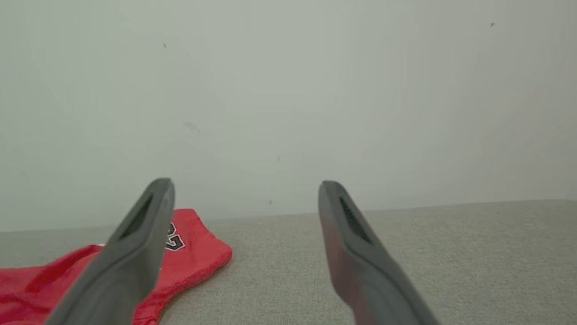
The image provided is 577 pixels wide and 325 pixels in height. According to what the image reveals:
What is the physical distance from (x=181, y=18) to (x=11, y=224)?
2.136 feet

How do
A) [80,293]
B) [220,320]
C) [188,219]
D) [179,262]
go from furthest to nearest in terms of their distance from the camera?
[188,219] > [179,262] > [220,320] > [80,293]

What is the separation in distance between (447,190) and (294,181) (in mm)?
285

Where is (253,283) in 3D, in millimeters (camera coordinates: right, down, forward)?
(-33, 110, 333)

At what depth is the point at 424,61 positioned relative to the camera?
0.641 m

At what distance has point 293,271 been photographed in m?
0.348

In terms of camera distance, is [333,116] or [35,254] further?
[333,116]

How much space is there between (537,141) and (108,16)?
79.7cm

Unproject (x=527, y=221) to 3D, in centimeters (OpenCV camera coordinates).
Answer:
(25.5, 6.4, 41.7)

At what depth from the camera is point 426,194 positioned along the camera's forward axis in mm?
719

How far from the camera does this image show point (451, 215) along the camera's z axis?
1.456 ft

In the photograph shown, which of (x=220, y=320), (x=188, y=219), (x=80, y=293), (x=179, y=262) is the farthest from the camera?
(x=188, y=219)

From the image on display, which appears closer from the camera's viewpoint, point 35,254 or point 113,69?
point 35,254

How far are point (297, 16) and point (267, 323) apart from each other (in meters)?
0.511

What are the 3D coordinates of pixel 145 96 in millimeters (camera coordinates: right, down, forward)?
(-281, -129, 693)

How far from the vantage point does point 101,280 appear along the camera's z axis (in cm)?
6.8

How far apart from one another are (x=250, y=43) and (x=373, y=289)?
626 mm

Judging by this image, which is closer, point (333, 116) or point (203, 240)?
point (203, 240)

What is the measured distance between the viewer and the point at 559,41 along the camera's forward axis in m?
0.616

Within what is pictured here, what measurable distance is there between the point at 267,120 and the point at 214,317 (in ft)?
1.473

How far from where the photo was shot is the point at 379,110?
673mm

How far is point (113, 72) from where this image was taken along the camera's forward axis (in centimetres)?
68.2

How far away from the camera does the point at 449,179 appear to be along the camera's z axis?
70.6 cm
